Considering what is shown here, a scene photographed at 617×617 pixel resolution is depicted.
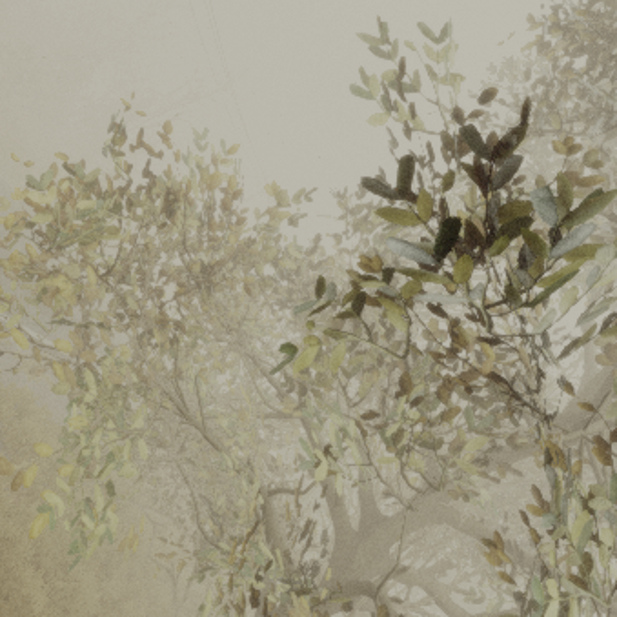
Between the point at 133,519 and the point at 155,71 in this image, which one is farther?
the point at 155,71

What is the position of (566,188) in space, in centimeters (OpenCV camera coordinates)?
(91, -43, 197)

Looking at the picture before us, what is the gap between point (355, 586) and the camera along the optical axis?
6900 millimetres

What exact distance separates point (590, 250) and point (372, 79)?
6.13 feet

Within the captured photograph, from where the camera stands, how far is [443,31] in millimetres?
3471

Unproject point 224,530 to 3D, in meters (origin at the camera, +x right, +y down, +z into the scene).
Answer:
(-1.03, 2.74, 7.68)

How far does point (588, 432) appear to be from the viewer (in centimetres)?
466

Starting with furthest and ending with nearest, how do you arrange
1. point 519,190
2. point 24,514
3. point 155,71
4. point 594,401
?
1. point 155,71
2. point 24,514
3. point 594,401
4. point 519,190

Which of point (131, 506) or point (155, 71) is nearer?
point (131, 506)

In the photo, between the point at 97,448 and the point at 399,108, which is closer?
the point at 399,108

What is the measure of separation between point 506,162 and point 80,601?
840 centimetres

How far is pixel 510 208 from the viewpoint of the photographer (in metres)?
2.06

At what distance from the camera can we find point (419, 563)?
76.9ft

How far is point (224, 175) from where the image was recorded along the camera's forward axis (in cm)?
610

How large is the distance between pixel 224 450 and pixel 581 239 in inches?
213

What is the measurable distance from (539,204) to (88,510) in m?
4.29

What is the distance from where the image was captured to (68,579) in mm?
8630

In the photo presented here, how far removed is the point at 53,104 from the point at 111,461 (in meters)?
34.4

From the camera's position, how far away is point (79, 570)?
29.0 feet

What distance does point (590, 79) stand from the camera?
449cm

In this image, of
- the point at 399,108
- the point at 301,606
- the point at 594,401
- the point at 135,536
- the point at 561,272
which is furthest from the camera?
the point at 594,401
